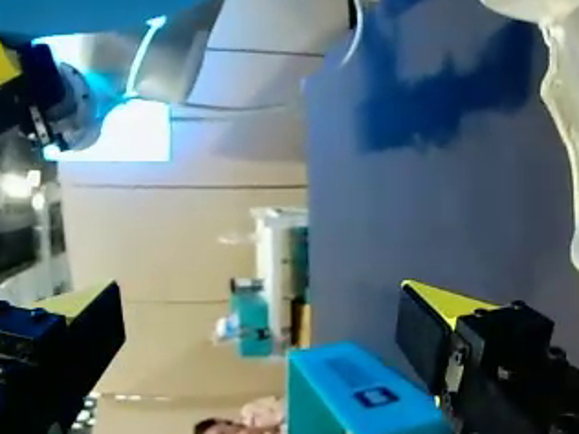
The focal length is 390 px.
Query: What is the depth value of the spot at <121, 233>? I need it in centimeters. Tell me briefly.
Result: The spot at <121, 233> sits 220.1 centimeters from the camera.
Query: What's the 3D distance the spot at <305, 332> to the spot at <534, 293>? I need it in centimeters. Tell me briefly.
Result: From the spot at <305, 332> to the spot at <534, 293> it is 169.0 centimeters.
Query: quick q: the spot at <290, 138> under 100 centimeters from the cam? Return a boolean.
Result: false
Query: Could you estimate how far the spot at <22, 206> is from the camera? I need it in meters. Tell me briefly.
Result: Relative to the camera, the spot at <22, 206> sits at a depth of 4.415 meters.
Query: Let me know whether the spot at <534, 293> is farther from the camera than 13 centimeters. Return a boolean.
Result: true
